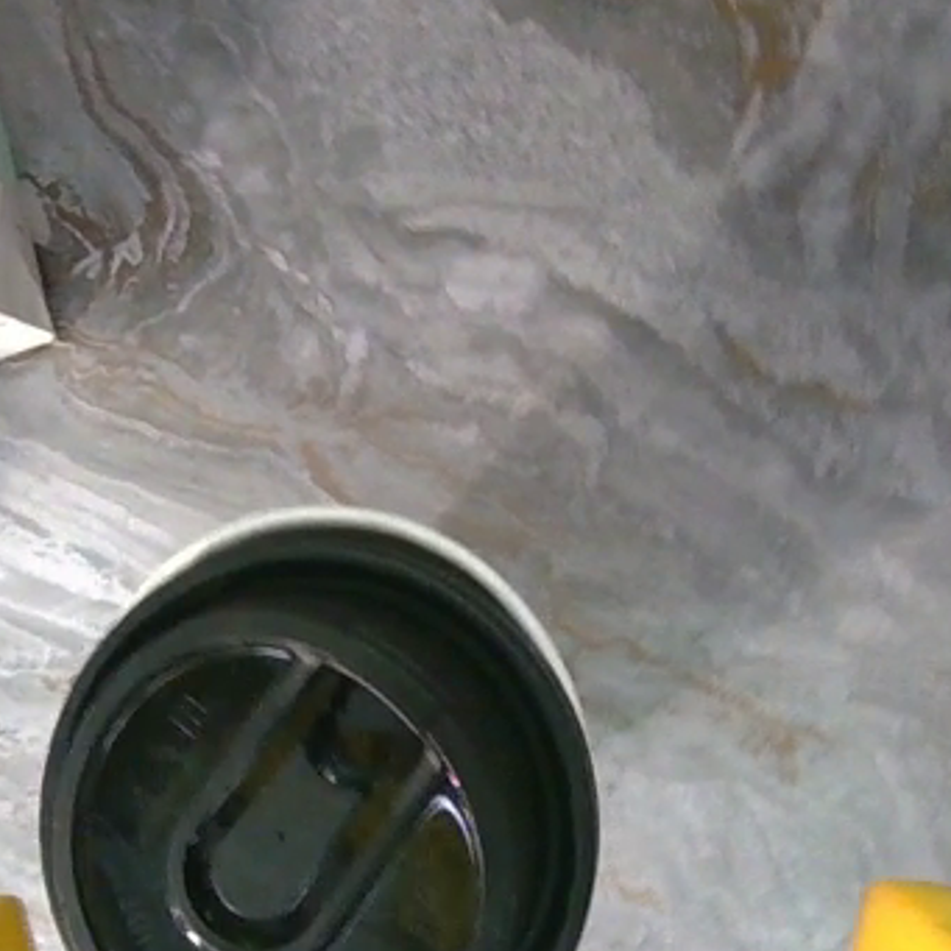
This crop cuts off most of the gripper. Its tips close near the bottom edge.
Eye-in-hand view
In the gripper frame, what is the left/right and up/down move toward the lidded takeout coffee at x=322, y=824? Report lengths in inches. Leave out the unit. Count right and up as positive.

[-0.6, -1.2]

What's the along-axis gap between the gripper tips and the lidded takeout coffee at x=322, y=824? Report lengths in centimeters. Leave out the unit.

5.2

